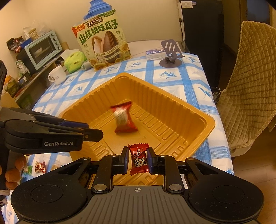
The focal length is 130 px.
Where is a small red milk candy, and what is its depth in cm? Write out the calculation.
Location: (138, 158)
Opposite edges: (138, 143), (140, 173)
Apparent size = √((140 − 138)² + (173 − 143)²) = 30 px
Actual size ≈ 3.1 cm
Depth = focal length × actual size / apparent size = 130 × 3.1 / 30 = 13.4 cm
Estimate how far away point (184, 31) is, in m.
0.663
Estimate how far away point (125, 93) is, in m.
0.350
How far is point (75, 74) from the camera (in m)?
0.614
